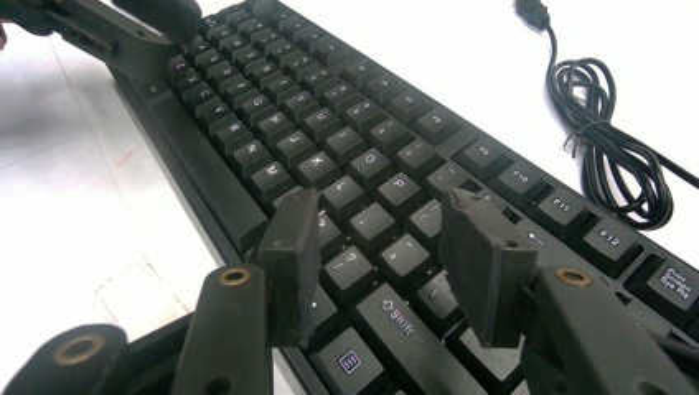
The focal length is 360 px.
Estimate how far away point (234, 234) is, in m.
0.145
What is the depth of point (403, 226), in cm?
14.3
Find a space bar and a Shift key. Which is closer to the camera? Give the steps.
Space bar: pixel (241, 218), depth: about 14.9 cm
Shift key: pixel (427, 371), depth: about 10.8 cm
Compare the depths: 10.8 < 14.9
Closer: Shift key
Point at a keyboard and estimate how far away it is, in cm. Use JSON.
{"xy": [277, 116], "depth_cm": 18.3}
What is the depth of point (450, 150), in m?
0.163
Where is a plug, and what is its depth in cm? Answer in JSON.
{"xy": [533, 17], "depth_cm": 25.4}
